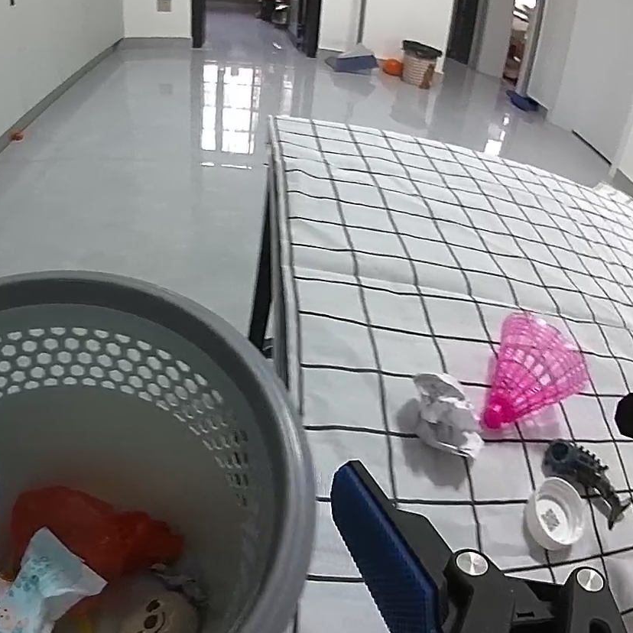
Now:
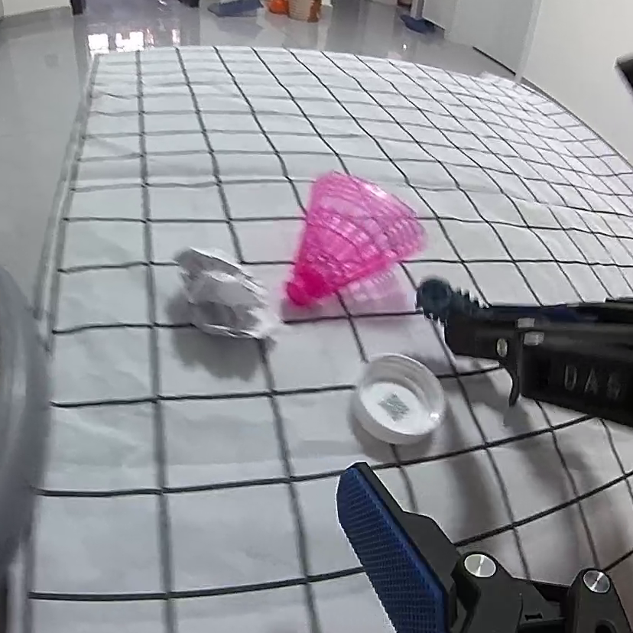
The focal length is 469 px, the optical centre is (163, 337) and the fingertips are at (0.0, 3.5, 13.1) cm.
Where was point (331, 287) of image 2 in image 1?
[516, 415]
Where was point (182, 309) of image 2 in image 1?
[410, 421]
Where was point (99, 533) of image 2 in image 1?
[355, 613]
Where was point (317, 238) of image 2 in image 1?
[512, 371]
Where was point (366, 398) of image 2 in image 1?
[536, 512]
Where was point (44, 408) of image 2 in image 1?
[312, 504]
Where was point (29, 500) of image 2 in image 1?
[302, 584]
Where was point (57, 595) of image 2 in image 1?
out of view
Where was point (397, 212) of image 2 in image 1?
[573, 358]
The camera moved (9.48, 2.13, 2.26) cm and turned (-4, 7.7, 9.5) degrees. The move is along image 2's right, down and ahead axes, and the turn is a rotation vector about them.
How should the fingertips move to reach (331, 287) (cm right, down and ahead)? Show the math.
Same point in image 1: (516, 415)
Lens distortion: too large to triangulate
Depth ≈ 21.4 cm
Right of the camera ≈ 8.1 cm
Down from the camera ≈ -2.4 cm
From the fingertips = (right, down, depth) - fingertips = (8.1, -2.4, 21.4) - (0.0, 3.5, 13.1) = (8.1, -5.9, 8.3) cm
Between the fingers? no
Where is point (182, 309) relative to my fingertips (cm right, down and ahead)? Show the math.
Same point in image 1: (410, 421)
Lens distortion: too large to triangulate
Depth ≈ 21.7 cm
Right of the camera = (x - centre x) × depth / focal length = (182 - 163) × 21.7 / 469 = 0.9 cm
Down from the camera = (y - centre y) × depth / focal length = (309 - 337) × 21.7 / 469 = -1.3 cm
From the fingertips = (right, down, depth) - fingertips = (0.9, -1.3, 21.7) - (0.0, 3.5, 13.1) = (0.9, -4.8, 8.6) cm
Between the fingers? no
